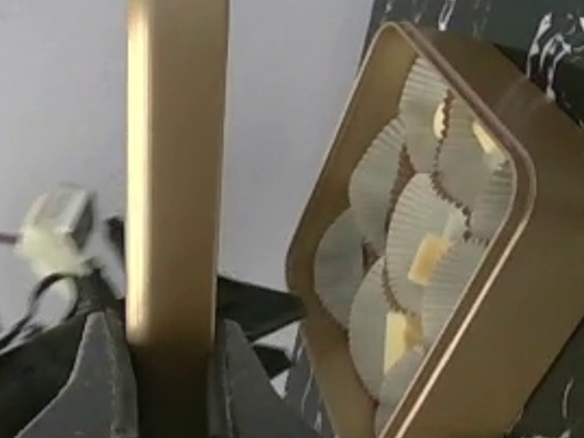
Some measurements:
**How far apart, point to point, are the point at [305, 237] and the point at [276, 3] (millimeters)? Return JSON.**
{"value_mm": 218}

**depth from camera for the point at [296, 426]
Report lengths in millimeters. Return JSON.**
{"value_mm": 96}

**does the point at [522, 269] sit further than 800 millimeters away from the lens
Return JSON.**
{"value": false}

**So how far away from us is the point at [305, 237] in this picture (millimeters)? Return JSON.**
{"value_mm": 554}

